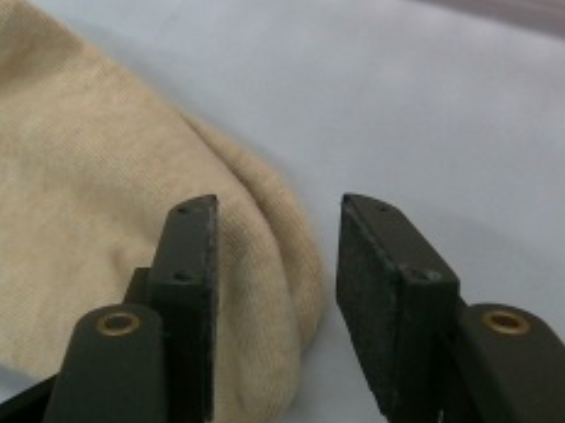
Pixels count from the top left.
<question>The point at [181, 86] is it farther from camera than the point at [327, 285]?</question>
<answer>yes</answer>
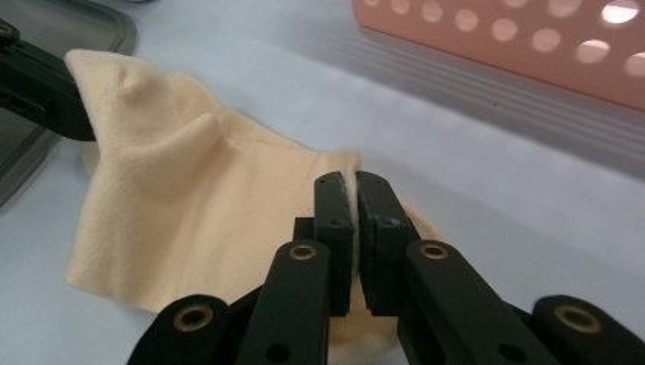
<question>The point at [235, 88] is it farther from camera than the point at [496, 192]?</question>
<answer>yes</answer>
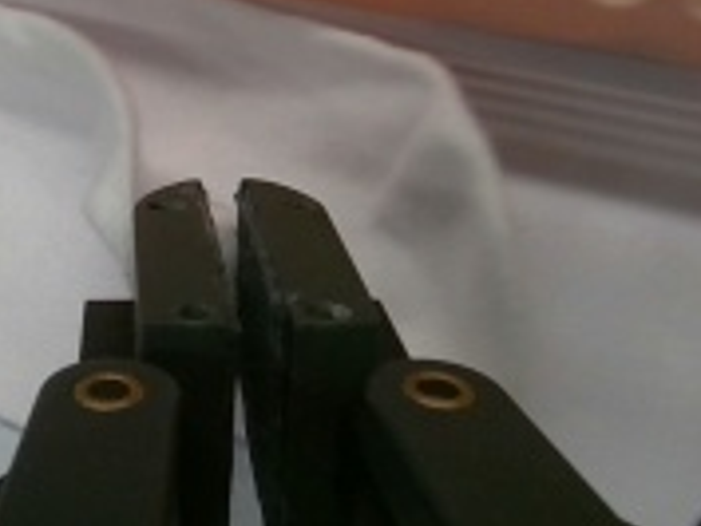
<question>The point at [600, 128] is it farther from camera than the point at [409, 460]?</question>
<answer>yes</answer>
